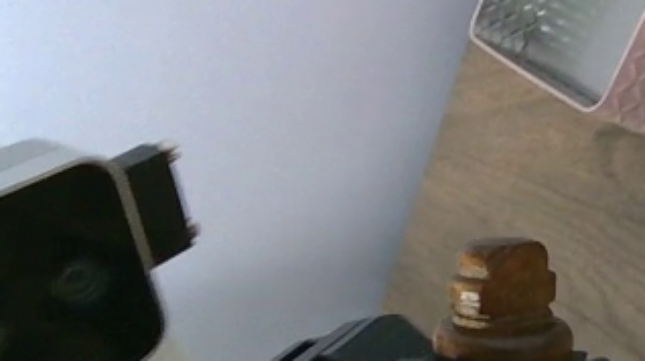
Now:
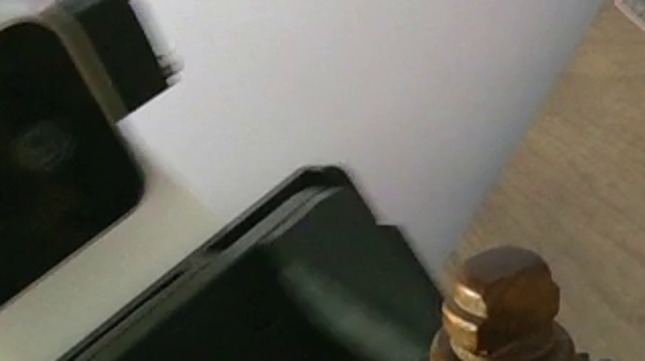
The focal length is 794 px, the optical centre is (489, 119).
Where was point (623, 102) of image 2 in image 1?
[504, 134]
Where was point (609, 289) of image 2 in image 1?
hidden
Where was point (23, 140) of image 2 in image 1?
moved
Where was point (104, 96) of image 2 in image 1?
moved
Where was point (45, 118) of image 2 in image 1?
moved
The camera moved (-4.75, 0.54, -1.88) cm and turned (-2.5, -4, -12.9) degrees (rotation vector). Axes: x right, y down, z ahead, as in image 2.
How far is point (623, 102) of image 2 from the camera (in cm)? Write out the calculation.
In image 1: (504, 134)
Lens distortion: small
Without the rotation = (504, 134) rotated by (2.5, 4, 12.9) degrees = (559, 109)
Parallax in x = 559 - 623 = -64 px
Pixels from centre = 559 - 489 = 70 px
Depth = (focal length · move right - pixels from centre · move ahead) / parallax = (794 · (-4.75) - 70 · (-1.88)) / (-64) = (-3771.5 - (-131.6)) / (-64) = -3639.9 / (-64) = 56.9 cm
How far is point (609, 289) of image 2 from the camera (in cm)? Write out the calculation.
In image 1: hidden, so can't triangulate
Estimated depth ≈ 48.9 cm
